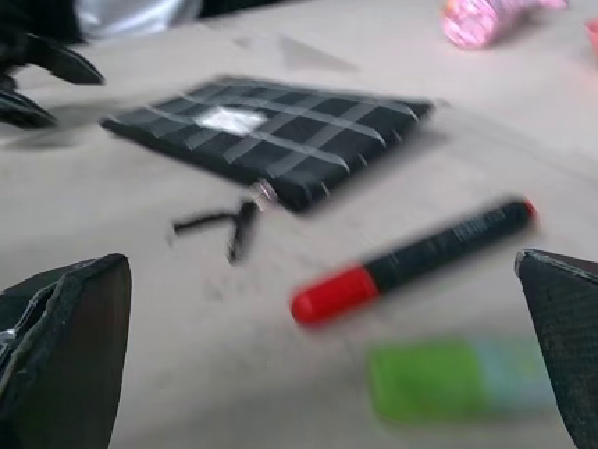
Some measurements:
(1) Can you tell me which is farther away, the surface at column 456, row 350 or the marker seen at column 413, row 259?
Solution: the marker seen at column 413, row 259
(2) Can you tell me which is farther away, the surface at column 337, row 405 or the surface at column 269, row 100?
Solution: the surface at column 269, row 100
(3) Can you tell me which is farther away, the surface at column 392, row 103 or the surface at column 3, row 306?
Solution: the surface at column 392, row 103
(4) Can you tell me which is farther away, the surface at column 328, row 428 or the surface at column 270, row 50?
Solution: the surface at column 270, row 50
(5) Checking: how far is the marker seen at column 413, row 259 from the surface at column 328, row 428, in cm? Round it.
Solution: 8 centimetres
(6) Distance between the surface at column 456, row 350 and the surface at column 269, row 100 please
[cm] Round it.
Solution: 27 centimetres
